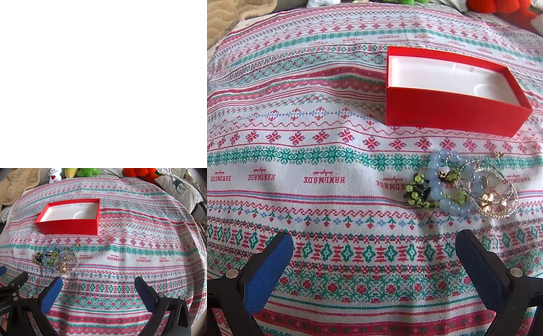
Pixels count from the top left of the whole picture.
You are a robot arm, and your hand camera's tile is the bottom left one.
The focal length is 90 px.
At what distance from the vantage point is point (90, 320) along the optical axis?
12.7cm

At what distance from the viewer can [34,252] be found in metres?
0.20

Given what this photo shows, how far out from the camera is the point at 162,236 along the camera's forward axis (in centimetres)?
24.1

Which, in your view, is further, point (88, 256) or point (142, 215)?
point (142, 215)

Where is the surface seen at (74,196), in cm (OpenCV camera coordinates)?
(-12.8, -24.9, 30.4)

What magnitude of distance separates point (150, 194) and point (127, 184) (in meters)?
0.14

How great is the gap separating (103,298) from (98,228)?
0.564 ft

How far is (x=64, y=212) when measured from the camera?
0.724 ft

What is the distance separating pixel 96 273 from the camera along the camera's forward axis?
0.599 ft

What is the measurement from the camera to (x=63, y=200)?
21.8 centimetres

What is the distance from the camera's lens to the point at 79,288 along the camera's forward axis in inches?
6.29

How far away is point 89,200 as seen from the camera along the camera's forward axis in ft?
0.73

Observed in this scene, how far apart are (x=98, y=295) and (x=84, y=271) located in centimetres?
6.0

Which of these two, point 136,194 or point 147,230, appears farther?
point 136,194

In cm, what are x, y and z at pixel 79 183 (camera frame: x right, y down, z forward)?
(-12.5, -37.4, 33.5)

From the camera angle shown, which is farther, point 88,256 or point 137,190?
point 137,190

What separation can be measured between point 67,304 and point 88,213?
23.0cm

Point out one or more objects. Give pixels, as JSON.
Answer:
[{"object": "deer pillow", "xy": [181, 188]}]
